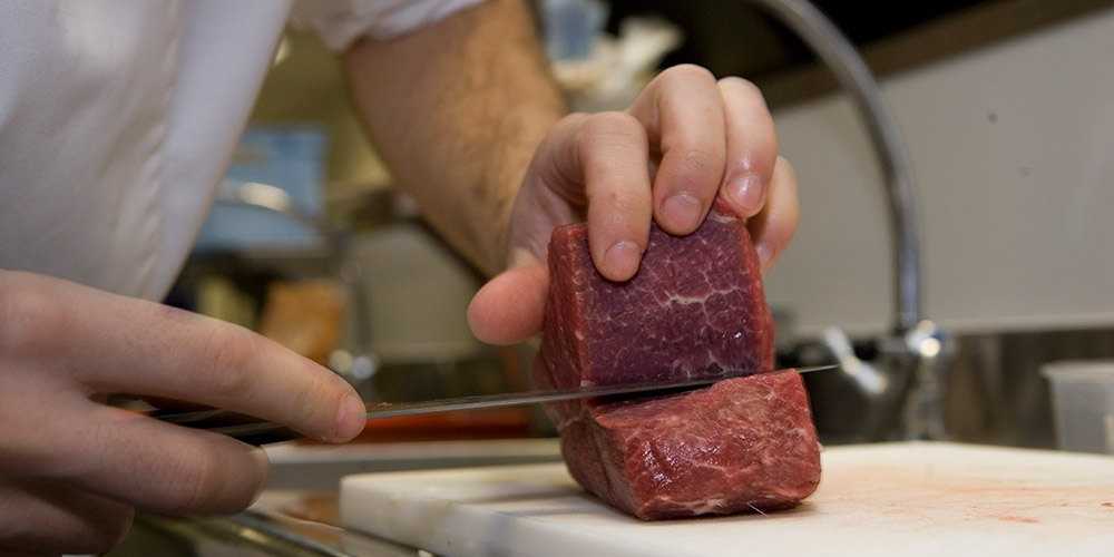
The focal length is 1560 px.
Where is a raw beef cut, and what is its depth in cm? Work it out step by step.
Location: (672, 342)
Opposite edges: (583, 224), (756, 509)
Span in pixels = sqrt((756 - 583)^2 + (509 - 224)^2) = 333 px
Actual span ≈ 9.5 cm
Distance = focal length * actual span / span in pixels = 1560 * 9.5 / 333 = 44.5 cm
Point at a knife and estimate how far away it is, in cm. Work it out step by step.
Location: (447, 404)
Opposite edges: (152, 416), (837, 365)
Span in pixels = sqrt((837 - 152)^2 + (416 - 365)^2) = 687 px
Actual span ≈ 18.4 cm
Distance = focal length * actual span / span in pixels = 1560 * 18.4 / 687 = 41.8 cm
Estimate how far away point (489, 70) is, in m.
0.605
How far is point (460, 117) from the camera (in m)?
0.598
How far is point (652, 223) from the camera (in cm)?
45.7
